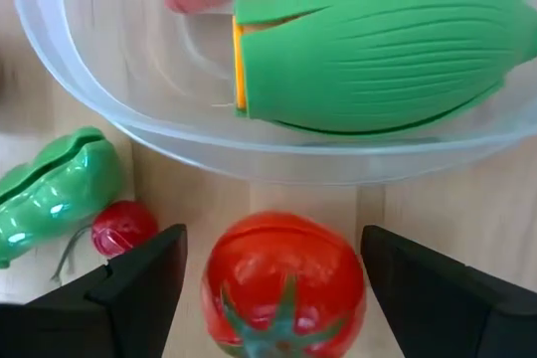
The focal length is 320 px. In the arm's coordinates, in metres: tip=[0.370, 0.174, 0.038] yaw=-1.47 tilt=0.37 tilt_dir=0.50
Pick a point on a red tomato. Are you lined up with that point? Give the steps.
Red tomato: pixel (283, 283)
Where the gripper would land: (276, 238)
Error right in the image ≈ 0.004 m
Error up in the image ≈ -0.009 m
Image right, in the arm's axes = (cos(yaw), sin(yaw)) = (cos(-1.47), sin(-1.47)) = (0.101, -0.995)
Image up, in the arm's axes = (-sin(yaw), cos(yaw)) = (0.995, 0.101)
Move = error right × image right + error up × image up = 0.004 × (0.101, -0.995) + (-0.009) × (0.995, 0.101) = (-0.009, -0.005) m
Target = tip + move = (0.370, 0.174) + (-0.009, -0.005) = (0.361, 0.169) m
Length of the move = √((-0.009)² + (-0.005)²) = 0.010 m
Lined up (within 0.02 m)? 0.010 < 0.02, so yes
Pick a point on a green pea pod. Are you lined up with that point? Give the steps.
Green pea pod: pixel (25, 208)
Where the gripper would land: (276, 238)
Error right in the image ≈ -0.091 m
Error up in the image ≈ 0.010 m
Image right, in the arm's axes = (cos(yaw), sin(yaw)) = (cos(-1.47), sin(-1.47)) = (0.101, -0.995)
Image up, in the arm's axes = (-sin(yaw), cos(yaw)) = (0.995, 0.101)
Move = error right × image right + error up × image up = -0.091 × (0.101, -0.995) + 0.010 × (0.995, 0.101) = (0.001, 0.092) m
Target = tip + move = (0.370, 0.174) + (0.001, 0.092) = (0.371, 0.266) m
Length of the move = √(0.001² + 0.092²) = 0.092 m
Lined up (within 0.02 m)? 0.092 ≥ 0.02, so no
